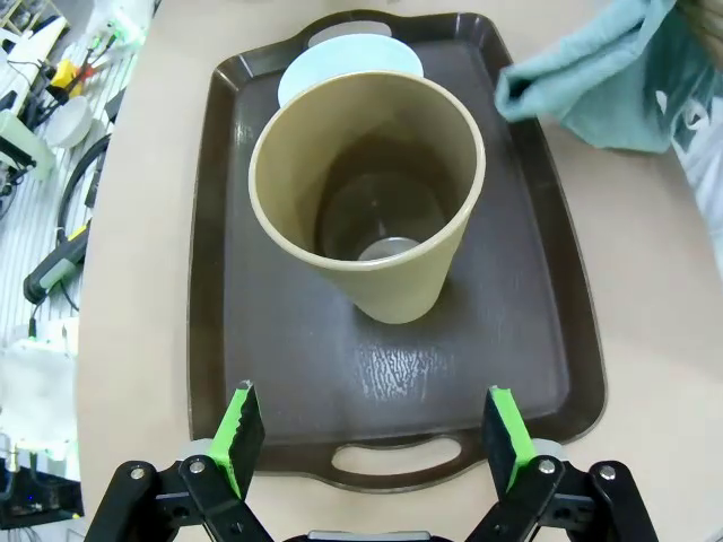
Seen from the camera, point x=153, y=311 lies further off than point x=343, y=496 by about 6.8 cm.
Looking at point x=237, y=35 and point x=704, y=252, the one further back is point x=237, y=35.
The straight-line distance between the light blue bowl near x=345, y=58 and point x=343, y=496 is 33.3 cm.
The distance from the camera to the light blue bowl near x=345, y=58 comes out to 30.0 cm.
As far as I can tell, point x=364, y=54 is 29.9 cm from the camera.
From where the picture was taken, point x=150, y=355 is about 31.4 cm away.
